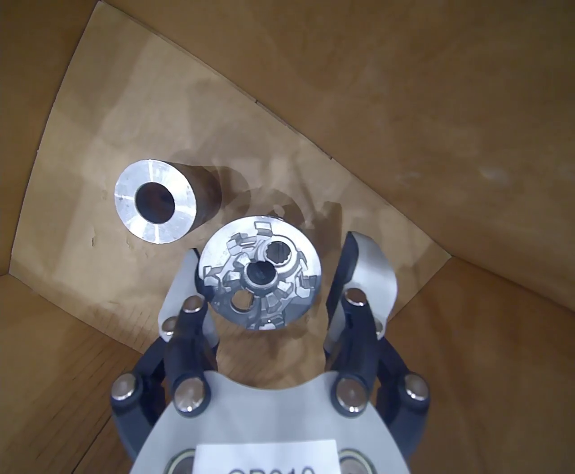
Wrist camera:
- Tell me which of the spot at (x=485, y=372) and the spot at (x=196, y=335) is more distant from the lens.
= spot at (x=485, y=372)
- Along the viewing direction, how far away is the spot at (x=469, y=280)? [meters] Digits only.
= 0.140
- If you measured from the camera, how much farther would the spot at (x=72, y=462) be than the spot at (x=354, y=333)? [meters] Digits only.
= 0.038
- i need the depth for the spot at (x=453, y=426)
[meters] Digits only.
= 0.102
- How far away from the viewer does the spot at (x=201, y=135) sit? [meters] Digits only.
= 0.137
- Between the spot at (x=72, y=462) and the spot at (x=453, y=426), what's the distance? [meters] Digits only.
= 0.211
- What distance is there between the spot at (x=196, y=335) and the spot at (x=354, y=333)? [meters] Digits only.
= 0.054
